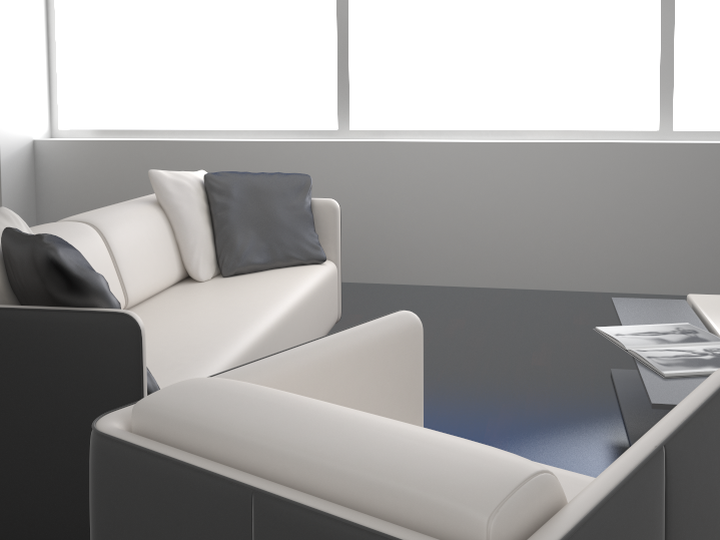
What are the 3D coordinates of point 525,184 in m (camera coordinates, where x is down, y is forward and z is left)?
(-0.50, 5.12, -0.97)

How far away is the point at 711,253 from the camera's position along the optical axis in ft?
16.3

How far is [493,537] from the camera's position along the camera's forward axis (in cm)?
102

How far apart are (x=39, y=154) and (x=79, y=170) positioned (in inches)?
12.0

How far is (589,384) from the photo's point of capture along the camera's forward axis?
11.7 feet

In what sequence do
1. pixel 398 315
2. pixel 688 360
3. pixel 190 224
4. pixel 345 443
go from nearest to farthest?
pixel 345 443, pixel 398 315, pixel 688 360, pixel 190 224

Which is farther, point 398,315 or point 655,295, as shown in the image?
point 655,295

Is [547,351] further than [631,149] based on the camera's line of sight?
No

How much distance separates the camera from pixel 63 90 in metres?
5.98

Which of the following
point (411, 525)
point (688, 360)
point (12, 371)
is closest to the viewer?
point (411, 525)

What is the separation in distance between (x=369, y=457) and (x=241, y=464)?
203mm

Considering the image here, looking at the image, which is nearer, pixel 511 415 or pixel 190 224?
pixel 511 415

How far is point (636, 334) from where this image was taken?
3.05 meters

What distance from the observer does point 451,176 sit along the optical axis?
5.21m

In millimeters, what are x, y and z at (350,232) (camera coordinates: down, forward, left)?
(-229, 5417, 54)

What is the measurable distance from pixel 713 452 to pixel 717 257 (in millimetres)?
3785

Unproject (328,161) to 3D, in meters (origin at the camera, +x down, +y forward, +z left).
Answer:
(-0.66, 5.36, 0.19)

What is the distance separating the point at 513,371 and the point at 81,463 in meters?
2.05

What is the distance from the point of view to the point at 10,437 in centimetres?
217

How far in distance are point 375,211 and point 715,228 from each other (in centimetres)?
196

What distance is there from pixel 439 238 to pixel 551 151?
2.76 feet

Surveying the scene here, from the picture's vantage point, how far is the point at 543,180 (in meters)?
5.09

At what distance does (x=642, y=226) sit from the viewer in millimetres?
5018
